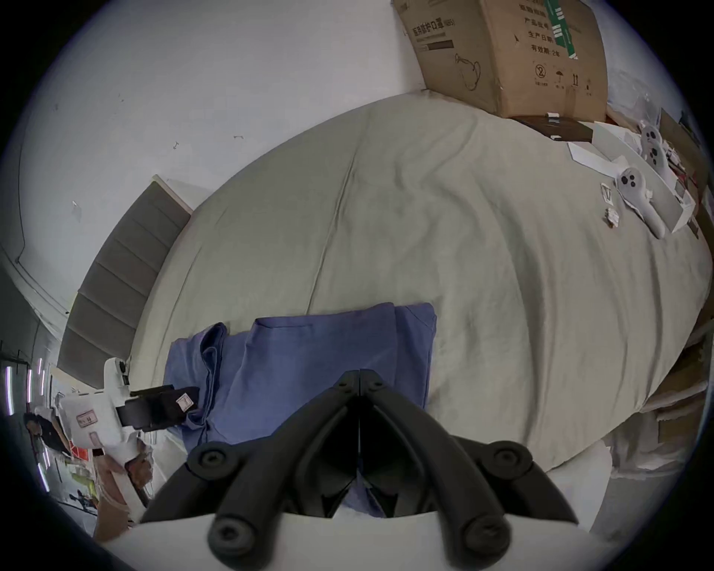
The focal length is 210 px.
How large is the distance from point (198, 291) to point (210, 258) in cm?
9.6

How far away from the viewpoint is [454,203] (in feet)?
0.78

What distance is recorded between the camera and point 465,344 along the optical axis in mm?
159

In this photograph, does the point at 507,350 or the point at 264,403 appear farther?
the point at 264,403

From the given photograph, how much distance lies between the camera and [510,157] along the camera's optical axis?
246 millimetres

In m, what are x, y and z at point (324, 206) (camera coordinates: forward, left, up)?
(0.340, 0.055, 0.136)

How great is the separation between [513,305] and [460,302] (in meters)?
0.05

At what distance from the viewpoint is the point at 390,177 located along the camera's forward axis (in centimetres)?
31.5

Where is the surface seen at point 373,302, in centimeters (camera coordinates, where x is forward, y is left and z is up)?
(21.3, -1.7, -1.7)

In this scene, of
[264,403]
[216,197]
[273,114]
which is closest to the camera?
[264,403]

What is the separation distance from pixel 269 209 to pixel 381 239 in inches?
12.33

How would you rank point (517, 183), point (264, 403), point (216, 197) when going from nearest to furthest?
point (264, 403) → point (517, 183) → point (216, 197)

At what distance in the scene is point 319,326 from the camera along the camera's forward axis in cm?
21.0

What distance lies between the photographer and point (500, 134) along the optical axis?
0.937ft

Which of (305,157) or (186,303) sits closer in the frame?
(186,303)

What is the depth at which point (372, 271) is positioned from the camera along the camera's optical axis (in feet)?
0.76

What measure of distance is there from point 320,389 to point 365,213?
23.1 centimetres

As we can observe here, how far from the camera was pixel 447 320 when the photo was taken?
175 millimetres

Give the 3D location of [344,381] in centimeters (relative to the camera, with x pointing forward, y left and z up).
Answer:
(8.9, 0.6, -4.3)

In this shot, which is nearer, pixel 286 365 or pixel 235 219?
pixel 286 365

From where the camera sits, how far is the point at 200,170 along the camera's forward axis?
861mm

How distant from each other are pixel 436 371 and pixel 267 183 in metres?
0.63

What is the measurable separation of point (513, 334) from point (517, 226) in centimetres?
12.6
